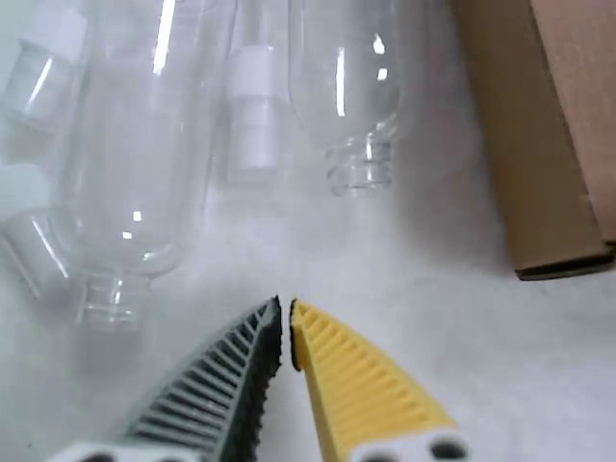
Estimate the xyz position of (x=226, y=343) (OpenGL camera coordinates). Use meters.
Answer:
(-0.020, -0.027, -0.105)

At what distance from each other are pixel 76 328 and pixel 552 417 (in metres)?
0.163

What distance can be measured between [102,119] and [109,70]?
21mm

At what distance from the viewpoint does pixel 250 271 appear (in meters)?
0.155

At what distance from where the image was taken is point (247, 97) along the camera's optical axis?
164 millimetres

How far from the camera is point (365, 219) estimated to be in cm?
15.6

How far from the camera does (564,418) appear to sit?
0.137 m

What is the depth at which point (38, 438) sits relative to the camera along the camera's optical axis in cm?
14.8

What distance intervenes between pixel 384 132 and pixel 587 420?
0.379 feet

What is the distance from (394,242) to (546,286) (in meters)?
0.052

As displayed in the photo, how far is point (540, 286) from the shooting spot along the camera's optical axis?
146 millimetres

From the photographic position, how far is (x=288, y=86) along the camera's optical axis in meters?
0.164

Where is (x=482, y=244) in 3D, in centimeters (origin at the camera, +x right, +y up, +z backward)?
(6.0, -0.5, -15.1)

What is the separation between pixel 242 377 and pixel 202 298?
6.4 centimetres

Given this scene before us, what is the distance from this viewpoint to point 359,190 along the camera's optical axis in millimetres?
154

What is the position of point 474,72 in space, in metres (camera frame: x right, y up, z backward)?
(0.060, 0.057, -0.157)

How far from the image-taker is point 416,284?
150 millimetres

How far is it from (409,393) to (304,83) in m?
0.118
